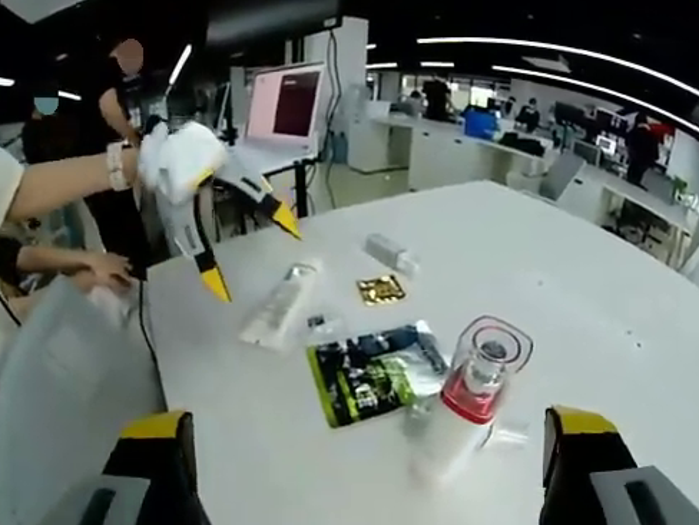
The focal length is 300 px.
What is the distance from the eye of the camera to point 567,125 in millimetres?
3604

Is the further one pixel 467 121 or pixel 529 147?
pixel 467 121

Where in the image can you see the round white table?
(662, 349)

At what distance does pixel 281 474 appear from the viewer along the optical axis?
22.1 cm

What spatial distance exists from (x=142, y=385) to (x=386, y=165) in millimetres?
3833

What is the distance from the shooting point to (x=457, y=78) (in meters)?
4.409

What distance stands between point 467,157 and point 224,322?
2.533m

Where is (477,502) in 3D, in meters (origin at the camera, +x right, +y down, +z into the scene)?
(0.110, 0.209, 0.186)

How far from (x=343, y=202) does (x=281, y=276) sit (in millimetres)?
2372

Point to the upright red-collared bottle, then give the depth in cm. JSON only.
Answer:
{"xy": [467, 400], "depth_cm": 15.1}

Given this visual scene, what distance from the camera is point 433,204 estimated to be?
811 millimetres

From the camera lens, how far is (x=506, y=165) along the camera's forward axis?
2.460m

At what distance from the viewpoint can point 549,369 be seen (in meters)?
0.311

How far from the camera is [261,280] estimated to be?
48.8 centimetres

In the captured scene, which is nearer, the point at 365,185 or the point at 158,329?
the point at 158,329

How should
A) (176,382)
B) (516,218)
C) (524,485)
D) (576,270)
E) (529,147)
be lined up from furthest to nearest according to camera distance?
(529,147), (516,218), (576,270), (176,382), (524,485)

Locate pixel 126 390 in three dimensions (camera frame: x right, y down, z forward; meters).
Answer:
(-0.274, 0.149, 0.272)

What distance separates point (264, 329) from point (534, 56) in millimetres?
5768

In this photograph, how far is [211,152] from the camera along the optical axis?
0.797ft
